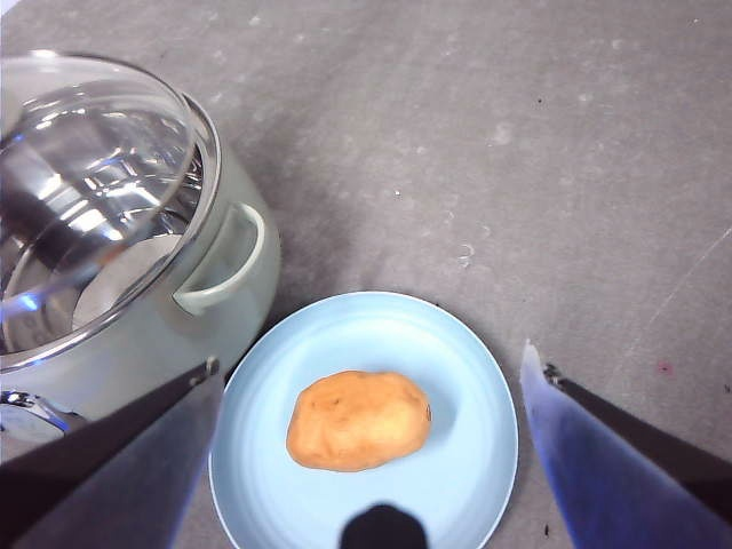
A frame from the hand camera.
The distance from the camera to the point at column 635, row 79 exceeds that to the point at column 135, row 329 by 19.8cm.
The point at column 144, row 26 is at a depth of 67.9cm.
The point at column 635, row 79 lies at a distance from the point at column 144, row 26 of about 59.6cm.
Seen from the camera, the point at column 500, row 384 lies at a depth of 33.4cm.
The distance from the point at column 451, row 391 to the point at column 468, row 395 is 1.2cm.
The point at column 468, row 395 has a depth from the camera of 35.1cm.
In the real scene, the point at column 135, row 329 and the point at column 468, row 246 are separated by 25.2cm, point to point.
